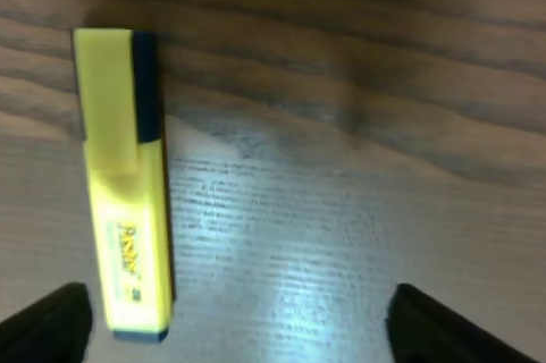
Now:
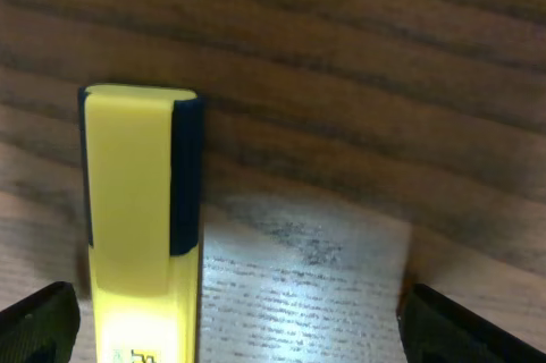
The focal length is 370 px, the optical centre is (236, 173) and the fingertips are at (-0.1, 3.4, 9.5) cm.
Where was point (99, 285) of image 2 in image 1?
[92, 169]
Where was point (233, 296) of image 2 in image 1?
[194, 189]
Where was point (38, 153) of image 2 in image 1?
[45, 85]
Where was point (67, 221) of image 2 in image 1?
[71, 136]
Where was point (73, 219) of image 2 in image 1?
[74, 134]
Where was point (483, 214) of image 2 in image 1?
[361, 110]
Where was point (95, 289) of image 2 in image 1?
[89, 172]
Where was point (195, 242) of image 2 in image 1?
[157, 137]
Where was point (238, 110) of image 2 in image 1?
[181, 42]
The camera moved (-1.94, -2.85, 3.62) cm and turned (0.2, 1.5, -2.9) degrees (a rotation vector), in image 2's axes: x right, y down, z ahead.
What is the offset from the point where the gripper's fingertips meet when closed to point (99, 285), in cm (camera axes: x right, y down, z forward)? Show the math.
Same point in image 1: (92, 169)
Lens distortion: small
Without the rotation = (92, 169) rotated by (-0.2, -1.5, 2.9) degrees = (81, 163)
Parallax in y = 163 - 285 = -122 px
Pixels from centre = 163 - 173 = -10 px
Depth = (focal length · move down - pixels from centre · move ahead) / parallax = (370 · (-2.85) - (-10) · 3.62) / (-122) = (-1054.5 - (-36.2)) / (-122) = -1018.3 / (-122) = 8.3 cm
Right of the camera = (x - centre x) · depth / focal length = (99 - 236) · 8.3 / 370 = -3.1 cm
Down from the camera = (y - centre y) · depth / focal length = (285 - 173) · 8.3 / 370 = 2.5 cm
From the fingertips = (right, down, depth) - fingertips = (-3.1, 2.5, 8.3) - (-0.1, 3.4, 9.5) = (-3.0, -0.9, -1.2) cm
Between the fingers? maybe
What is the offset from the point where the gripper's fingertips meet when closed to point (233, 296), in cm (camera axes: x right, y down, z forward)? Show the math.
Same point in image 1: (194, 189)
Lens distortion: small
Without the rotation = (194, 189) rotated by (-0.2, -1.5, 2.9) degrees = (183, 188)
Parallax in y = 188 - 296 = -108 px
Pixels from centre = 188 - 173 = 15 px
Depth = (focal length · move down - pixels from centre · move ahead) / parallax = (370 · (-2.85) - 15 · 3.62) / (-108) = (-1054.5 - 54.3) / (-108) = -1108.8 / (-108) = 10.3 cm
Right of the camera = (x - centre x) · depth / focal length = (233 - 236) · 10.3 / 370 = -0.1 cm
Down from the camera = (y - centre y) · depth / focal length = (296 - 173) · 10.3 / 370 = 3.4 cm
From the fingertips = (right, down, depth) - fingertips = (-0.1, 3.4, 10.3) - (-0.1, 3.4, 9.5) = (0.0, 0.0, 0.8) cm
Between the fingers? maybe
